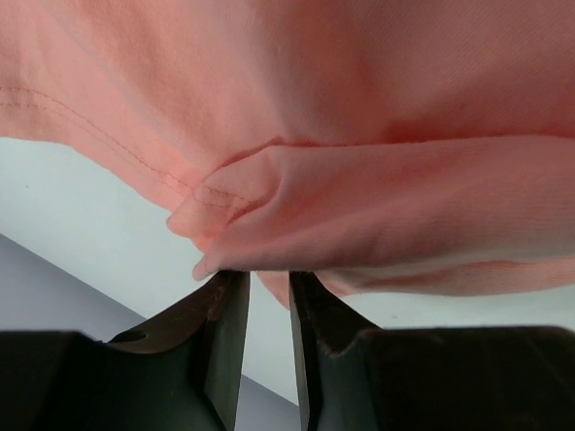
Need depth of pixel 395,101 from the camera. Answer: 3.2 in
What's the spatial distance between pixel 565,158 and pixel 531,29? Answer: 0.9 in
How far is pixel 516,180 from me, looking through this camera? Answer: 2.8 in
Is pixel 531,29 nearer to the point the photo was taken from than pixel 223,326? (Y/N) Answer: Y
